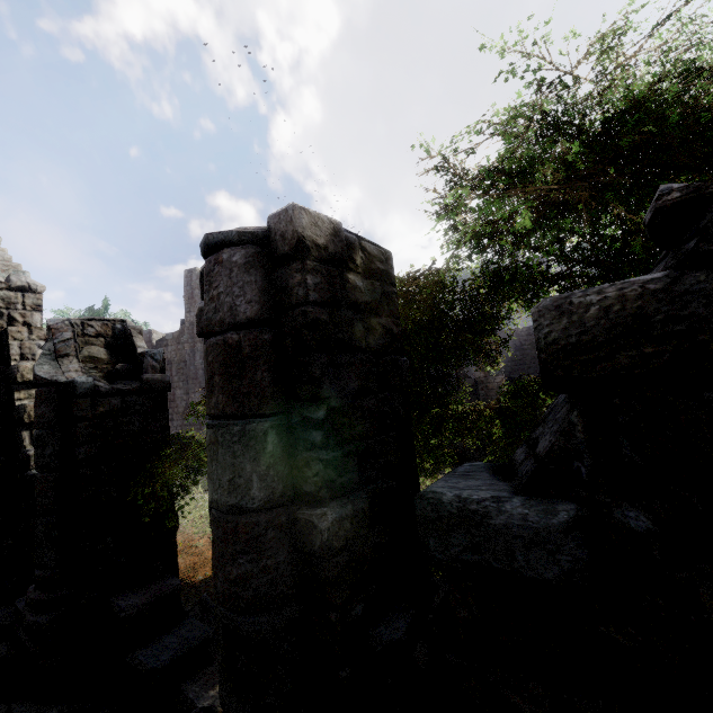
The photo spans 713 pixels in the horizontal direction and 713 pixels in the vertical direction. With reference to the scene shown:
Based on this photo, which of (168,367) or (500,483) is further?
(168,367)

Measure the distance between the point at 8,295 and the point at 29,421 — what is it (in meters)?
3.51

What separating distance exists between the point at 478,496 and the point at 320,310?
152 centimetres

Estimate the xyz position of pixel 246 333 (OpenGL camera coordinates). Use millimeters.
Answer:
(-764, 158, -2487)

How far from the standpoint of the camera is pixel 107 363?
246 inches

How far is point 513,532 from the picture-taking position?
1.83m

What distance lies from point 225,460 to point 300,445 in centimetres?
50

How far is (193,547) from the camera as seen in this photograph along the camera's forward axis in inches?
432

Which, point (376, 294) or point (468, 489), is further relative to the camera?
point (376, 294)

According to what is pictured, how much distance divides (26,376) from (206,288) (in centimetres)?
857

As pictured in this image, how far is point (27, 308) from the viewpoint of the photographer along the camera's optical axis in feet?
30.1

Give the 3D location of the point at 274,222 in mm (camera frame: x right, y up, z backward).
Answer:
(-585, 954, -2550)

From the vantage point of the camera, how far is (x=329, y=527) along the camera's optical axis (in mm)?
2281

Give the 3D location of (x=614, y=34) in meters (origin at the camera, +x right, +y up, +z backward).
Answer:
(1.98, 2.48, -2.76)

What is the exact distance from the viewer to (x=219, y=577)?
2.42m

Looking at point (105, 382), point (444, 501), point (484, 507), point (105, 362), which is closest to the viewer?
point (484, 507)

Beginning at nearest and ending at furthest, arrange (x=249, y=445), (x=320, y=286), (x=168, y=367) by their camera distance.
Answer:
(x=249, y=445) < (x=320, y=286) < (x=168, y=367)

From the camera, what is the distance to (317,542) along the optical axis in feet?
7.60

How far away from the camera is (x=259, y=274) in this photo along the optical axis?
2.59 metres

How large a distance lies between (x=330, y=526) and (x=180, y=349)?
2817 cm

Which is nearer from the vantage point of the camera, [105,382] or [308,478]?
[308,478]

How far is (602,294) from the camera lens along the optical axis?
1.65 metres

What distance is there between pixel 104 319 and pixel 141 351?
0.95m
